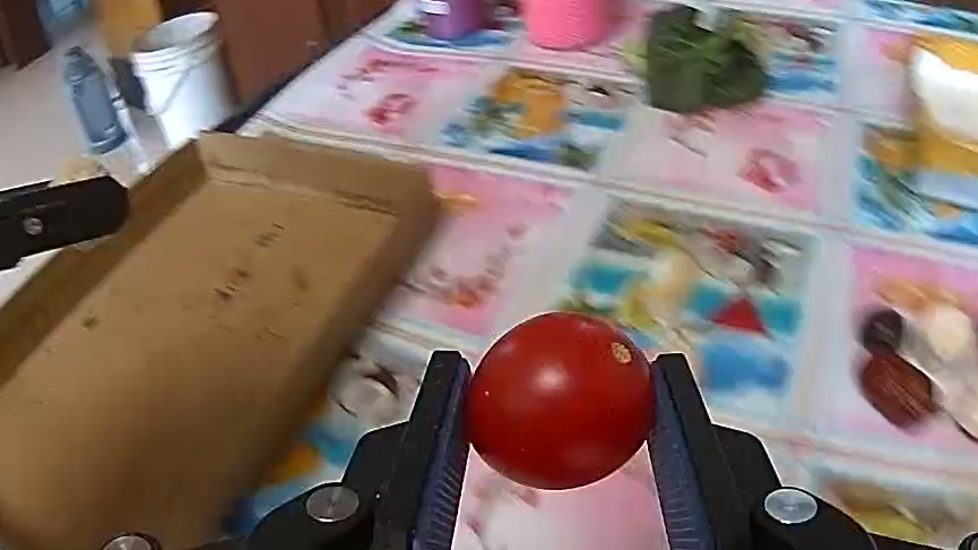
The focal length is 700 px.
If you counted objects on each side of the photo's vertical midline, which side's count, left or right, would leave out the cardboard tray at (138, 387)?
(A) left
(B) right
B
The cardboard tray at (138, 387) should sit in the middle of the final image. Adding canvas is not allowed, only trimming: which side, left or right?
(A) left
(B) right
B
